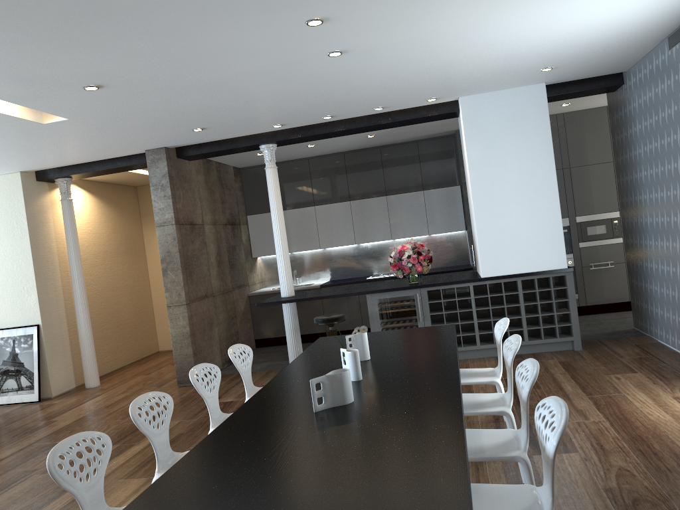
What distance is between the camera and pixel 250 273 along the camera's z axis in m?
9.78

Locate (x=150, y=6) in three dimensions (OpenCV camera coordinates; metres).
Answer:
(-1.06, -1.39, 3.29)

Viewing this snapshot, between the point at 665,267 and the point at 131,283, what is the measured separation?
26.0 feet

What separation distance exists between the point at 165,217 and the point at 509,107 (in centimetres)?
429

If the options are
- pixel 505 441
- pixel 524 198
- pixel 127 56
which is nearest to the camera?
pixel 505 441

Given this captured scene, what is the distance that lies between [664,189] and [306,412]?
15.2ft

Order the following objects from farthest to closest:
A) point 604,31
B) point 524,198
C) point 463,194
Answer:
point 463,194 > point 524,198 > point 604,31

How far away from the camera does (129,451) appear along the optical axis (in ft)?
16.6

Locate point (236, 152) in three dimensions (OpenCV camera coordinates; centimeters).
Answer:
(-136, -135, 776)

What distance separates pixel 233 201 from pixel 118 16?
6.11 metres

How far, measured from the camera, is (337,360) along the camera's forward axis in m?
4.12

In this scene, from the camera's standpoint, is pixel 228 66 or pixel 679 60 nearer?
pixel 228 66

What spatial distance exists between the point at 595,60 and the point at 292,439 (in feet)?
16.4

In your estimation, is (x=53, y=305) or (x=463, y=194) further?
(x=463, y=194)

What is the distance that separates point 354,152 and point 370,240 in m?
1.45

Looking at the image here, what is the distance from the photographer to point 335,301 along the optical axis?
367 inches

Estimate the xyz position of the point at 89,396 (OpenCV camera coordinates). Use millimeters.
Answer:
(-3192, 1810, 7519)

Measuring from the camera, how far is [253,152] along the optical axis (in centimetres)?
854

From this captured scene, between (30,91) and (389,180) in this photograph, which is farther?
(389,180)

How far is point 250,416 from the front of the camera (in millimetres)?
3019

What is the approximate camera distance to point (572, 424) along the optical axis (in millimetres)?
4335

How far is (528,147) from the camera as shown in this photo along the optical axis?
6.54 meters

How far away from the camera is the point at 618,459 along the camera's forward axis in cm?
363
